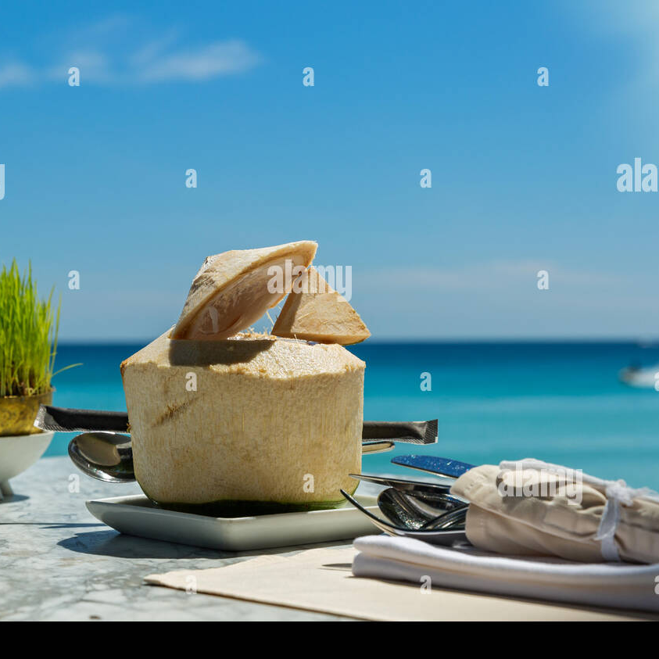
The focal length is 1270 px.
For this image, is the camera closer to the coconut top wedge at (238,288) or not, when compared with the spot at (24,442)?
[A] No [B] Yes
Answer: B
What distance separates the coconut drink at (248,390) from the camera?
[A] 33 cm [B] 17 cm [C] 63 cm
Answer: C
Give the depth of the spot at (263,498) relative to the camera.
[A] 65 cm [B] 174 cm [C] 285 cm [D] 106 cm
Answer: A
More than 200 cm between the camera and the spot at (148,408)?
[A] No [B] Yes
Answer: A
